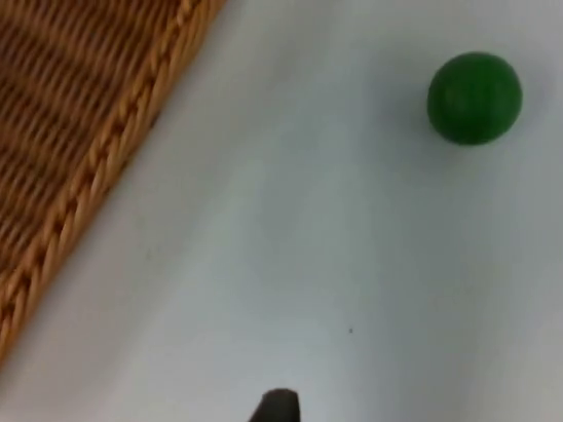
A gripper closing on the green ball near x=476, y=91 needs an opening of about 4.3 cm.
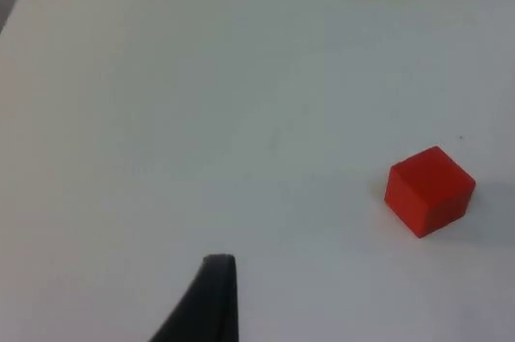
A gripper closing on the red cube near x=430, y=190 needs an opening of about 6.9 cm.
